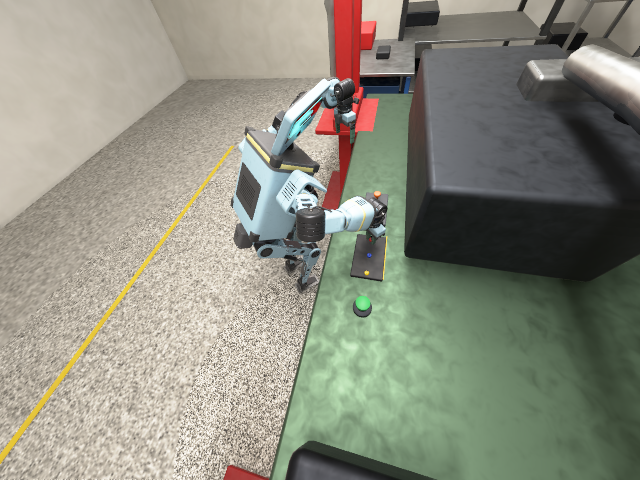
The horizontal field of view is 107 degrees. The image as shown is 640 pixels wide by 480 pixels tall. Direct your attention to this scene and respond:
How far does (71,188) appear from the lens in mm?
3139

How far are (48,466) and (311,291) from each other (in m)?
1.92

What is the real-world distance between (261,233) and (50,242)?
297.6 centimetres

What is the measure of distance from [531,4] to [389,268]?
15.378ft

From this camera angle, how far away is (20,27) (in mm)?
2742

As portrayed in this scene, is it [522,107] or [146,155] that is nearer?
[522,107]

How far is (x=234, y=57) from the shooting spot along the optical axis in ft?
14.92

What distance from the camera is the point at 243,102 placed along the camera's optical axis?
4175mm

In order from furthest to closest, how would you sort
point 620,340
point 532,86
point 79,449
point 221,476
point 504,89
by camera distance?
point 79,449, point 221,476, point 504,89, point 532,86, point 620,340

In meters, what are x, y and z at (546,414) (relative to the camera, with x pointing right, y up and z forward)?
(0.683, -0.527, 0.715)

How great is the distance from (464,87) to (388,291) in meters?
1.00

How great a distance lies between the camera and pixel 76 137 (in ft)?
11.06

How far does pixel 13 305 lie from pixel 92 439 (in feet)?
5.35

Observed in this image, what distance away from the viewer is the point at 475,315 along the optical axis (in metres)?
0.90

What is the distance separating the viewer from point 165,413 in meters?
1.54

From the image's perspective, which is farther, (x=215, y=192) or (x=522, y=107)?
(x=215, y=192)

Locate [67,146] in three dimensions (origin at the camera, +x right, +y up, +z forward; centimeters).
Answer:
(-350.3, 129.7, 328.7)

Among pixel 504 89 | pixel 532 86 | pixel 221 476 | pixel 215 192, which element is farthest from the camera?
pixel 215 192

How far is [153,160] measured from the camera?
3.35 meters

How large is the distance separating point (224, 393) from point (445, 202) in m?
1.75

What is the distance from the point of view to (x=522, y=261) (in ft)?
2.96

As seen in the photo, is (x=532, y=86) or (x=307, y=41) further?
(x=307, y=41)

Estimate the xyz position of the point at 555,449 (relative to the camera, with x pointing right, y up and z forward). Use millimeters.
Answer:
(665, -592, 669)
